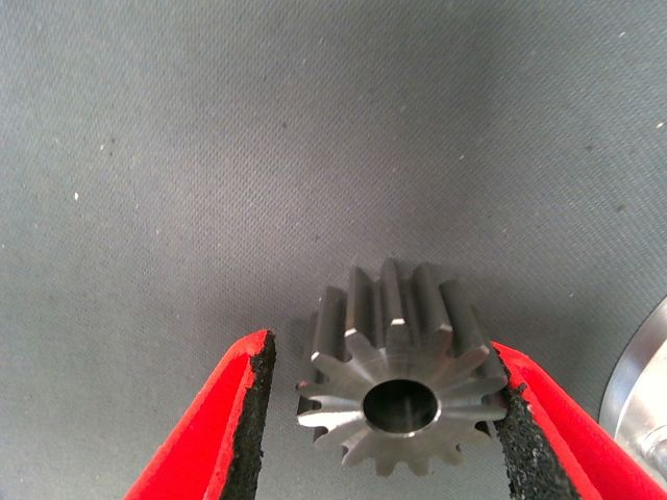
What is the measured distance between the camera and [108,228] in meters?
0.091

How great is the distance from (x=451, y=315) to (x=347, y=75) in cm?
5.1

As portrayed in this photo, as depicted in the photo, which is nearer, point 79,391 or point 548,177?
point 548,177

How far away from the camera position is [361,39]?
0.236 feet

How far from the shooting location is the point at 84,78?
0.255 ft

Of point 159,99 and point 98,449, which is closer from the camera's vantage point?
point 159,99

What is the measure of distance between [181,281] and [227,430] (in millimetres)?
40

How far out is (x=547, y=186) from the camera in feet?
0.269

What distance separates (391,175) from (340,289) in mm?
28

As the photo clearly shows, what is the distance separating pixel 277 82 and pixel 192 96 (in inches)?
0.67

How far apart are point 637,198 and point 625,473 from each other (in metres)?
0.052

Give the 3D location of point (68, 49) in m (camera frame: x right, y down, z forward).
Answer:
(-0.051, -0.039, 0.076)

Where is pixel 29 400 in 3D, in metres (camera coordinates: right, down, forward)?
(-0.089, 0.042, 0.115)

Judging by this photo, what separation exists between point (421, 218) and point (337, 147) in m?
0.023

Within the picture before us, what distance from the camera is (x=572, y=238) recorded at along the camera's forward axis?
86mm

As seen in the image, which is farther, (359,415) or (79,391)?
(79,391)

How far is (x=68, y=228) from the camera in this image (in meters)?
0.091

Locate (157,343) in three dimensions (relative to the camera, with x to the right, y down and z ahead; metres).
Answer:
(-0.047, 0.023, 0.103)

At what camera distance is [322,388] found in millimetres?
78

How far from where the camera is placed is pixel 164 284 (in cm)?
9.6

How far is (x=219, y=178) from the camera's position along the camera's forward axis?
0.277 ft
